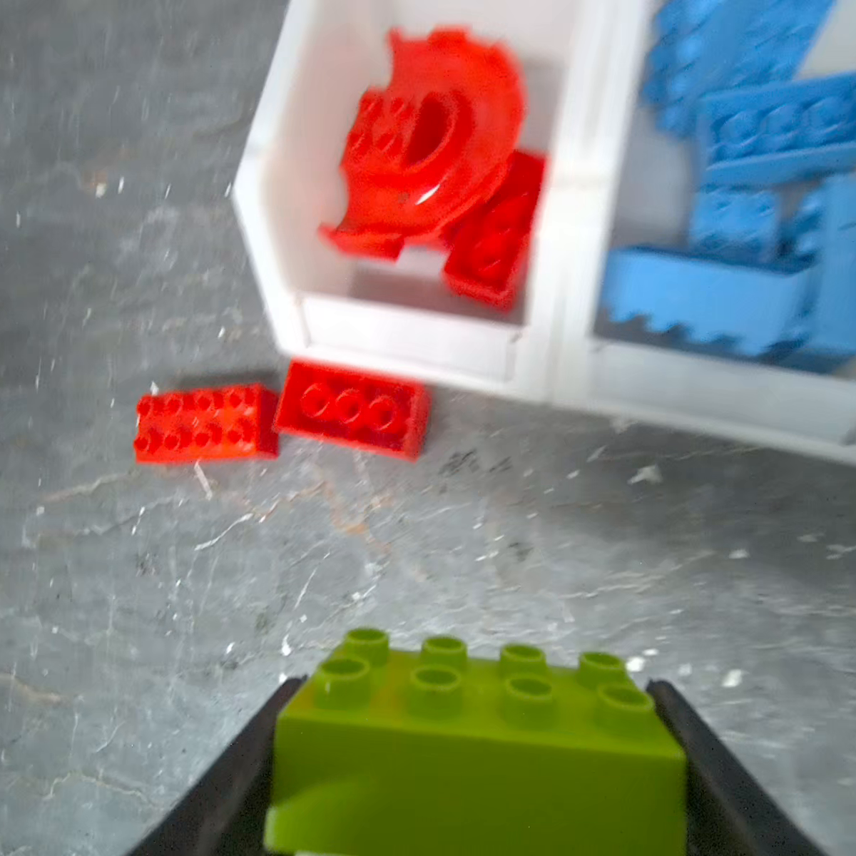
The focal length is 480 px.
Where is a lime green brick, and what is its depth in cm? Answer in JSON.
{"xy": [437, 753], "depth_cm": 6.7}
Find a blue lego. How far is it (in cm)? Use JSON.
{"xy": [727, 43], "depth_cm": 18.4}
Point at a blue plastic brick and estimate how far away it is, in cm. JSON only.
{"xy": [785, 132], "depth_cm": 19.9}
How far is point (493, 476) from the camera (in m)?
0.219
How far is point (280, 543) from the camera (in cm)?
23.0
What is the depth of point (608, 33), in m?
0.156
